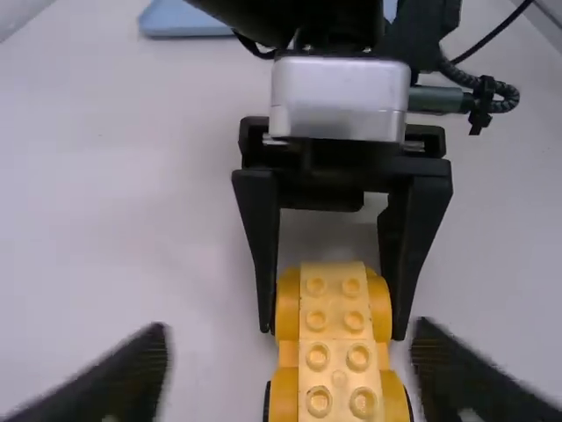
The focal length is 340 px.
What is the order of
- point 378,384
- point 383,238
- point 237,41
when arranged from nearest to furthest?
1. point 378,384
2. point 383,238
3. point 237,41

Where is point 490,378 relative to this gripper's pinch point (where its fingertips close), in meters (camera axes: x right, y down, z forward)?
(0.036, -0.005, -0.033)

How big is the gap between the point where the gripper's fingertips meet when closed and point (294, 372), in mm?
55

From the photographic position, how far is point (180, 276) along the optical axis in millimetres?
207

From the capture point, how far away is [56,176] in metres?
0.266

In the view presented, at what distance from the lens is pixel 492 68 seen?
1.159ft

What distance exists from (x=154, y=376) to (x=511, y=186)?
0.262 m

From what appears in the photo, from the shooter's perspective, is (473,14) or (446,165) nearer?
(446,165)

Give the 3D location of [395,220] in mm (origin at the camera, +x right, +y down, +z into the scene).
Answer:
(54, 3, 173)

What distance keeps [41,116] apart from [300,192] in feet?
0.934

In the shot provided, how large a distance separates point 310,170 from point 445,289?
11.0 centimetres

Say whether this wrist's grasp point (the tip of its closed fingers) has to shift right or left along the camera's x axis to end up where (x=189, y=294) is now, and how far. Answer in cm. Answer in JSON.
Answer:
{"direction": "left", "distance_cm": 5.8}

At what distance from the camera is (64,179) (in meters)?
0.264

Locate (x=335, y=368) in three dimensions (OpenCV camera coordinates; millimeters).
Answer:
(18, 61, 134)

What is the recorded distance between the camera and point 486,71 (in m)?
0.350

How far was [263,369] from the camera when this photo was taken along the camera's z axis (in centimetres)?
17.2

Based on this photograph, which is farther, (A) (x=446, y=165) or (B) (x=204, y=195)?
(B) (x=204, y=195)

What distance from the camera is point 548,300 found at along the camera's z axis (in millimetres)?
191

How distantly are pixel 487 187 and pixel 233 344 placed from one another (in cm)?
20.5

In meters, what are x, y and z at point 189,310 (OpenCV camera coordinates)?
(-0.056, 0.054, 0.193)

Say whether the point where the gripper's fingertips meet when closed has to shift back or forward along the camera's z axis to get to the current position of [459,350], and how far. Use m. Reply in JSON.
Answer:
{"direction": "back", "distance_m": 0.022}

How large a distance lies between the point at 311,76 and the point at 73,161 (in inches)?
9.98

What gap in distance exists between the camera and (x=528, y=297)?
0.633ft

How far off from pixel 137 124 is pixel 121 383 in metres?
0.286

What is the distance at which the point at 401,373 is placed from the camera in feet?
0.554

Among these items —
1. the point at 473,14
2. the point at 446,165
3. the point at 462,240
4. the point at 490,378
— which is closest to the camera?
the point at 490,378

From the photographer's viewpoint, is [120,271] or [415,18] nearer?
[415,18]
